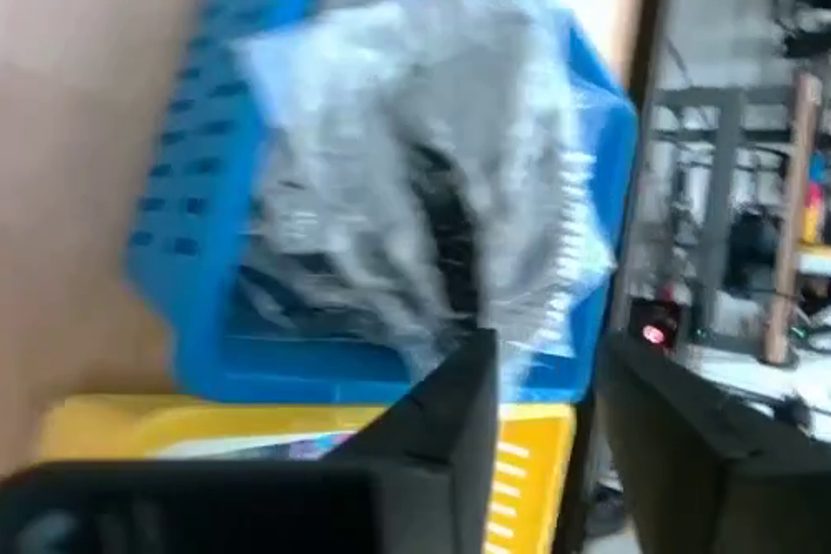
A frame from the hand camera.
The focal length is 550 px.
the blue tray at (193, 210) offset above or below gripper aim (wrist camera) (centimetres; positive means down): -3.1
the blue tray at (193, 210) lateral displacement relative to the gripper (centimetres; count right as positive): -6.1
the yellow tray at (108, 426) sideways correction (centimetres; positive means right): -7.4
hand-cam up/down offset from the tool axis to the yellow tray at (108, 426) (centimetres; use signs: + is down): 0.2
